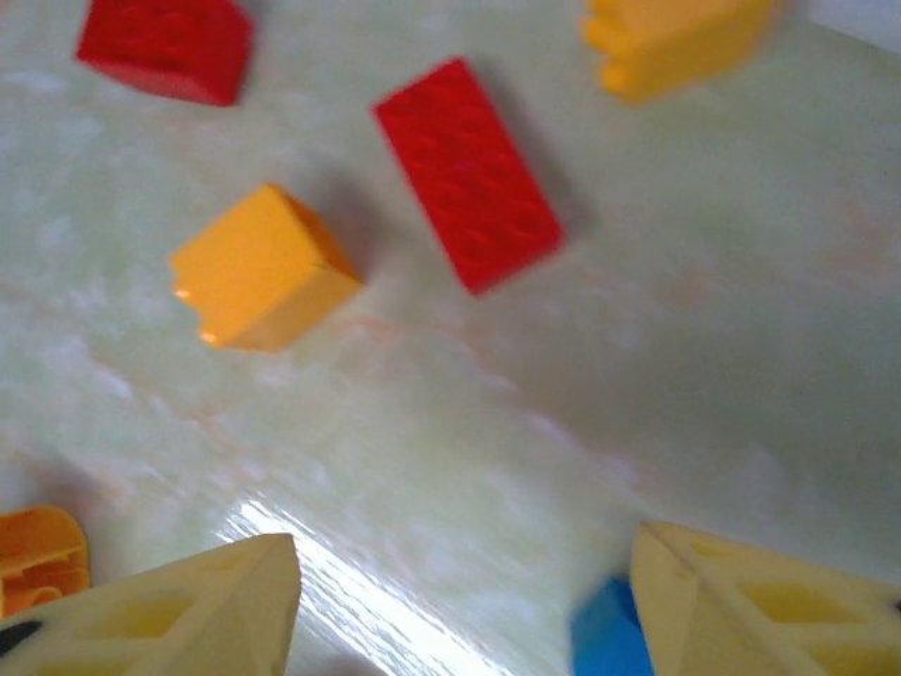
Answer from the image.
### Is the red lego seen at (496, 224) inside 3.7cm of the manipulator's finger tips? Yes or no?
No.

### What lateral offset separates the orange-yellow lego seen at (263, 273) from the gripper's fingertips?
Left 5.4cm.

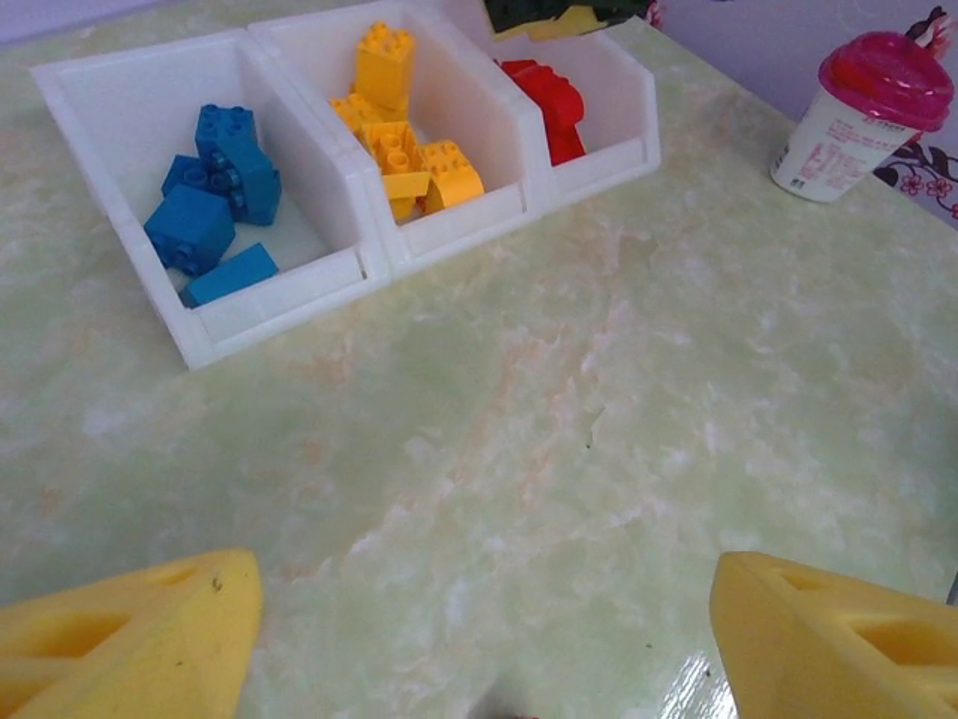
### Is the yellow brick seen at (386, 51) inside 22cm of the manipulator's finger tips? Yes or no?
No.

